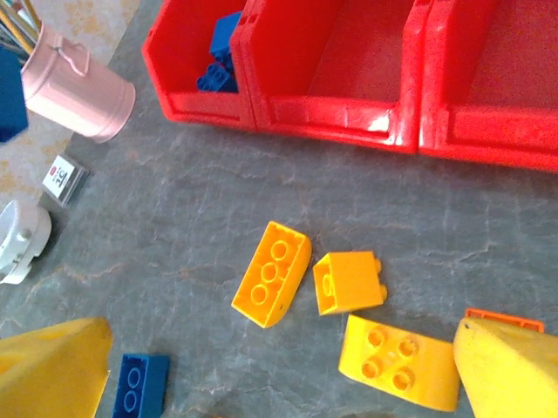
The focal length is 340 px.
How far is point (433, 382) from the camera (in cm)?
16.6
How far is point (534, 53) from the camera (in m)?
0.202
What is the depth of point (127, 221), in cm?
36.0
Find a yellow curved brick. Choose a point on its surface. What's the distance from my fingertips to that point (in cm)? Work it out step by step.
Where the fingertips would meet: at (283, 334), depth ≈ 9.3 cm
Yellow curved brick: at (407, 365), depth ≈ 17.1 cm
Ahead = object depth − fingertip depth = 17.1 − 9.3 = 7.8 cm
Right of the fingertips ≈ 6.3 cm
Down from the fingertips ≈ 4.5 cm
Straight-line distance = √(ahead² + right² + down²) = √(7.8² + 6.3² + 4.5²) = 11.0 cm
